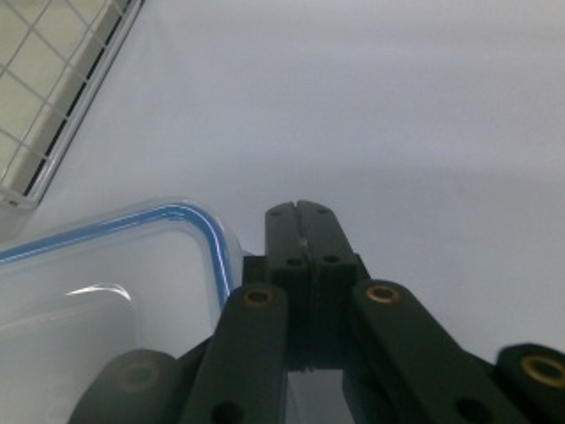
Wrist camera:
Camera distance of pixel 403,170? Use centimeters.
~16.7 centimeters

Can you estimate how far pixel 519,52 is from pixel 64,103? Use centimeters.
~23.3 centimeters

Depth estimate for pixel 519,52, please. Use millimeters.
~176 millimeters

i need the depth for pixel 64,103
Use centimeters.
~21.1 centimeters

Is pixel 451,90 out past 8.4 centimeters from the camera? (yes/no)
Yes

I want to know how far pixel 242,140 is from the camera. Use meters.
~0.190 meters

